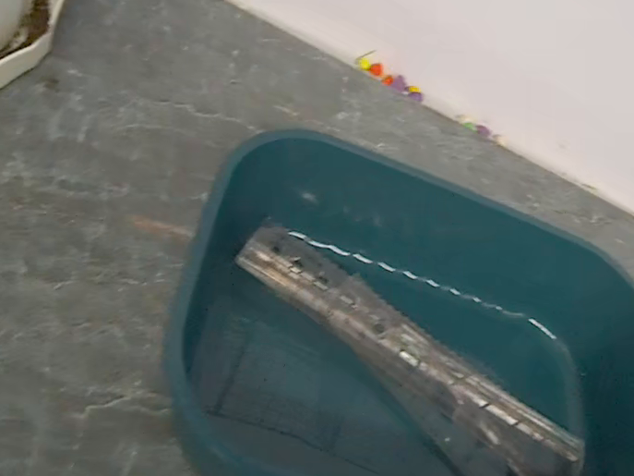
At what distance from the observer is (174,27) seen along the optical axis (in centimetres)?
41.8

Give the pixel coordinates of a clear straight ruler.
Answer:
[412, 347]

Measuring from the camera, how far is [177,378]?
22.0 cm

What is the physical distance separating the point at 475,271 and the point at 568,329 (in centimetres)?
6.8

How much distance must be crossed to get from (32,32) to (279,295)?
0.632 feet

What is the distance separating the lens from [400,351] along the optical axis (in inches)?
12.61

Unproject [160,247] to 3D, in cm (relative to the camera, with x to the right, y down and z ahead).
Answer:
(-7.7, 0.5, 32.7)

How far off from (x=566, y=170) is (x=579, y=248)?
19.9 centimetres

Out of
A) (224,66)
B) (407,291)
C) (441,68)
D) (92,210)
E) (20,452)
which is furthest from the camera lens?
(441,68)

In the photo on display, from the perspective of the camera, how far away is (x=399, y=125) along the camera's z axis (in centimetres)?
44.3

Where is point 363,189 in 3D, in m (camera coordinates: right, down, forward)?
(0.026, -0.023, 0.326)

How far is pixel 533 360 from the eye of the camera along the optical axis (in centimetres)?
35.7

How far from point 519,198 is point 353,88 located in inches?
5.54

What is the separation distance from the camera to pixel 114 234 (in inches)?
12.69

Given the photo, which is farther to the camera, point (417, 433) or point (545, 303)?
point (545, 303)

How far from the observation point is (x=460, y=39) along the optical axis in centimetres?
46.6

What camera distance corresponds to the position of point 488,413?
319mm

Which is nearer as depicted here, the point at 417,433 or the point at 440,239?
the point at 417,433
